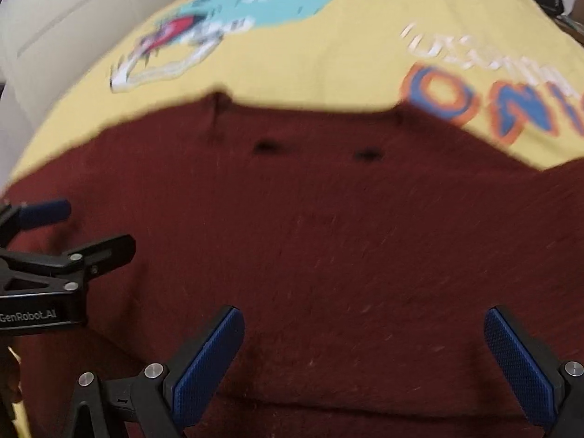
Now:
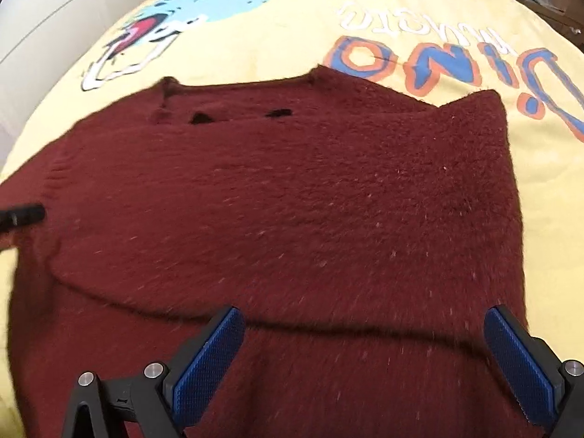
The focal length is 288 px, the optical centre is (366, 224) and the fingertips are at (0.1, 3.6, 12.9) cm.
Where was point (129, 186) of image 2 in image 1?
[176, 216]
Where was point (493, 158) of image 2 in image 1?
out of view
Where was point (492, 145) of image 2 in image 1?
out of view
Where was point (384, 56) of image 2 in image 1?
[465, 92]
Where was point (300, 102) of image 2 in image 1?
[390, 143]
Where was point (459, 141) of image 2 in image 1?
[564, 214]
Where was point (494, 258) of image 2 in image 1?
out of view
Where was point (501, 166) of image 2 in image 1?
out of view
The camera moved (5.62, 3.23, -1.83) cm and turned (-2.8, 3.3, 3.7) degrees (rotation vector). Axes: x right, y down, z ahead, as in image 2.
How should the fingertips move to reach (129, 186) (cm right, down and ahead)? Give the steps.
In image 1: (176, 216)
Lens distortion: too large to triangulate
Depth by eye ~ 17.5 cm
Right of the camera ~ -19.5 cm
Down from the camera ~ -3.1 cm
Offset = (right, down, depth) - fingertips = (-19.5, -3.1, 17.5) - (0.1, 3.6, 12.9) = (-19.6, -6.7, 4.6) cm
Between the fingers? no
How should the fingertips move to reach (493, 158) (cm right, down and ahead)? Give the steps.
In image 1: out of view, so can't triangulate
Depth by eye ~ 17.7 cm
Right of the camera ~ 8.6 cm
Down from the camera ~ -4.4 cm
Offset = (right, down, depth) - fingertips = (8.6, -4.4, 17.7) - (0.1, 3.6, 12.9) = (8.5, -8.0, 4.8) cm
Between the fingers? no
